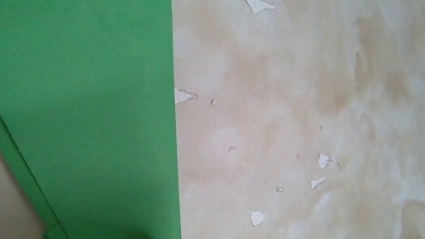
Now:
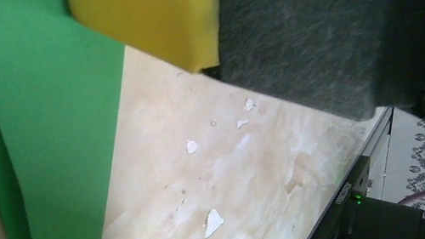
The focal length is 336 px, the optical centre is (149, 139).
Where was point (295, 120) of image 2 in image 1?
[392, 166]
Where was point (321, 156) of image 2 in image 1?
out of view
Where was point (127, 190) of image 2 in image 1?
out of view
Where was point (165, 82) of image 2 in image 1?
[216, 160]
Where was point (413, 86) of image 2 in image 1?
moved
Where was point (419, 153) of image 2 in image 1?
out of view
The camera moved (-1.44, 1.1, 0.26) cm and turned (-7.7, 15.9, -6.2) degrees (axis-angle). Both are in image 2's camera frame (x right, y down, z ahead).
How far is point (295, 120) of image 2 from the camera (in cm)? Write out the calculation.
Match in image 1: (392, 166)
Lens distortion: too large to triangulate
Depth by eye: about 20.8 cm
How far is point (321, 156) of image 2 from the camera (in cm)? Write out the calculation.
Match in image 1: out of view, so can't triangulate
Depth by eye: about 26.7 cm
